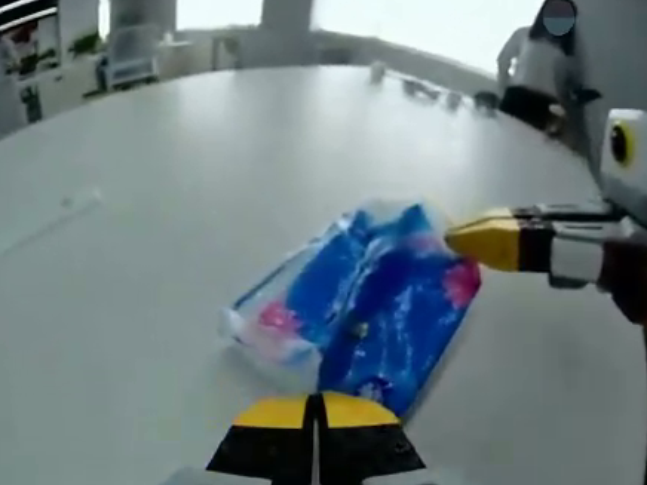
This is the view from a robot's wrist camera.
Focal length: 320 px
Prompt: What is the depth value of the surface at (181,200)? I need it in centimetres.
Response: 28.8 centimetres.

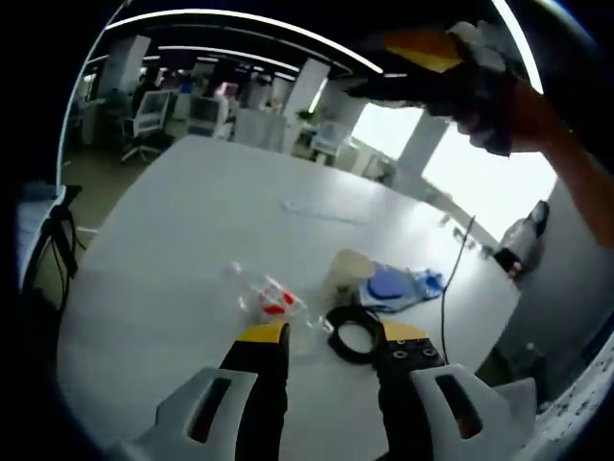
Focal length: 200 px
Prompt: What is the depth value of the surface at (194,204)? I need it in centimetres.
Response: 39.8 centimetres.

